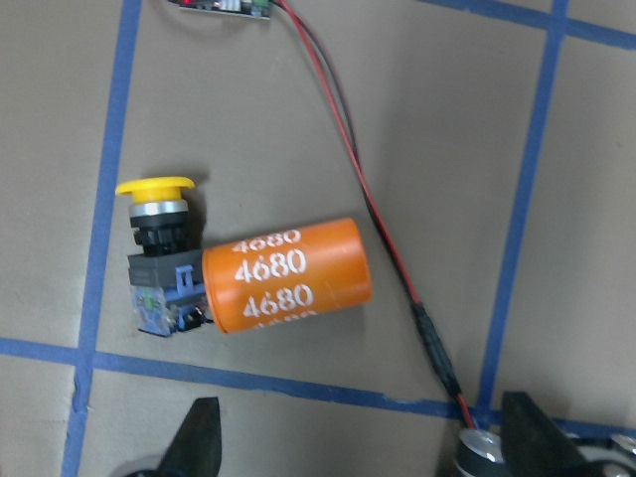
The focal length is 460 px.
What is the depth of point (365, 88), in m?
0.267
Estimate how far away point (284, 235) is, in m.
0.239
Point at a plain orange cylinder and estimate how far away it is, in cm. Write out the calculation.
Pixel: (288, 275)
Opposite edges: (206, 292), (365, 259)
Apparent size = √((365 - 206)² + (292 - 259)²) = 162 px
Physical size ≈ 8.0 cm
Depth = focal length × physical size / apparent size = 460 × 8.0 / 162 = 22.7 cm
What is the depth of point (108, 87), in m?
0.256
